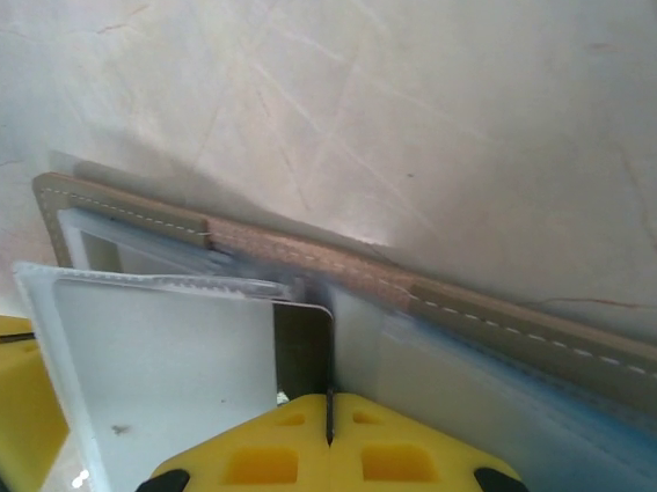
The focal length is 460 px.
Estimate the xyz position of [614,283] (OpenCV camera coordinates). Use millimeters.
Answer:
(38, 5, 61)

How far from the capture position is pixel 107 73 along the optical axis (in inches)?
3.70

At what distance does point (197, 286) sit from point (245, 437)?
30mm

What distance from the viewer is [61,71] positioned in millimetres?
101

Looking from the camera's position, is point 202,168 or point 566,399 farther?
point 202,168

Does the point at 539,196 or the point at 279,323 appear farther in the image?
the point at 279,323

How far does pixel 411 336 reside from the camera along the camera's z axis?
0.074m

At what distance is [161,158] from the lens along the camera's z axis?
0.315 ft

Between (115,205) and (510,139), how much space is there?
8.8 cm

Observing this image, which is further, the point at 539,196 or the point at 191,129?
the point at 191,129

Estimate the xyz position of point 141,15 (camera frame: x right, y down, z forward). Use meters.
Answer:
(-0.034, -0.042, 0.083)

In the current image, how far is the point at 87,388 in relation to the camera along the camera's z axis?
0.107 metres

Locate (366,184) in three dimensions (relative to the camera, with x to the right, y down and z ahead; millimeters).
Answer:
(6, -10, 74)

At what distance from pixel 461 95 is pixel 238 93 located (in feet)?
0.127

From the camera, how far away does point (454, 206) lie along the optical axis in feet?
0.223

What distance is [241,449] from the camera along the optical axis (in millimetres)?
69

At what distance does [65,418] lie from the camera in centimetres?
12.2

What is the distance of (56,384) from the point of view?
0.106m

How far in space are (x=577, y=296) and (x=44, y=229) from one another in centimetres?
14.2

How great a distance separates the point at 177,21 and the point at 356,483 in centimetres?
7.9

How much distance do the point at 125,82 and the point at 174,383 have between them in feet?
0.211
